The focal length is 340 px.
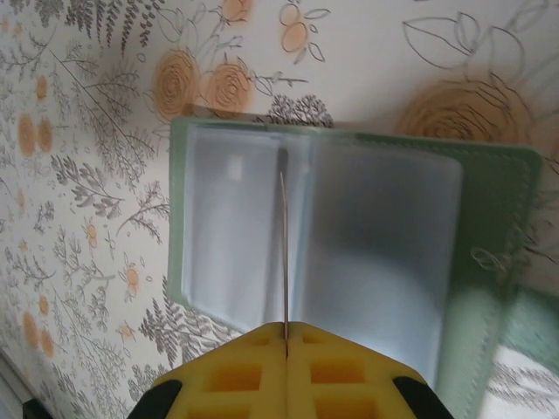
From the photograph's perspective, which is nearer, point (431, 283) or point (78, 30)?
point (431, 283)

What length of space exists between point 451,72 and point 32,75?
0.335 meters

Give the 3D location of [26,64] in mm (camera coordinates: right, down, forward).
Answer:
(-225, -128, 297)

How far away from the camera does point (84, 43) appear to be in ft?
0.784

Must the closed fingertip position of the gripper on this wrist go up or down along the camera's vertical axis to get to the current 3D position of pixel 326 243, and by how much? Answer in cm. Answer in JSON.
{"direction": "up", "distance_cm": 2.1}

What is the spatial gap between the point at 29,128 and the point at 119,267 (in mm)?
176

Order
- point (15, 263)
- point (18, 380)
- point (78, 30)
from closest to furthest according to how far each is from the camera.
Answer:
point (78, 30) < point (15, 263) < point (18, 380)

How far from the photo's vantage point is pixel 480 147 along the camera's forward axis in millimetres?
107

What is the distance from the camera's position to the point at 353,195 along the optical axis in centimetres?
13.2

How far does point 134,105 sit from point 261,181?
0.114m

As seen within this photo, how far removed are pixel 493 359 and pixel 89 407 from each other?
32.4cm

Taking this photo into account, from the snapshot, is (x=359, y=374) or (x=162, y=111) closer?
(x=359, y=374)

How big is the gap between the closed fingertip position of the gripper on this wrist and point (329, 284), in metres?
0.051

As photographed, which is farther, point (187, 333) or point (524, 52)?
point (187, 333)

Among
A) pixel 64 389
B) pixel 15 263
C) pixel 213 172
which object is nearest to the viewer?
pixel 213 172

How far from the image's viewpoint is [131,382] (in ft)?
0.815

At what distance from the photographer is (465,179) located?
110 millimetres

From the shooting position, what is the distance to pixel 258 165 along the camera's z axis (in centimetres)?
15.3

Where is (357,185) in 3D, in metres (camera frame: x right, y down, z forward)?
(0.029, -0.009, 0.130)

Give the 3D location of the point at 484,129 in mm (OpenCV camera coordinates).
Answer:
(64, -25, 107)

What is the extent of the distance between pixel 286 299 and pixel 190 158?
91 mm

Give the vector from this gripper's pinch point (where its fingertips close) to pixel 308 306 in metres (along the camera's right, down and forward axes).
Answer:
(0.010, 0.006, 0.054)

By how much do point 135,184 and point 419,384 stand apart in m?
0.204

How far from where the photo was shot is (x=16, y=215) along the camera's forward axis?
349 mm

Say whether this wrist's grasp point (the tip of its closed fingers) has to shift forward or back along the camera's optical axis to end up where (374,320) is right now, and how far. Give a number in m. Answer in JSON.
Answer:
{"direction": "forward", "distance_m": 0.038}

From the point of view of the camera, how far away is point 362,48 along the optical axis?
5.00 inches

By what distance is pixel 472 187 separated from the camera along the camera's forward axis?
0.109 metres
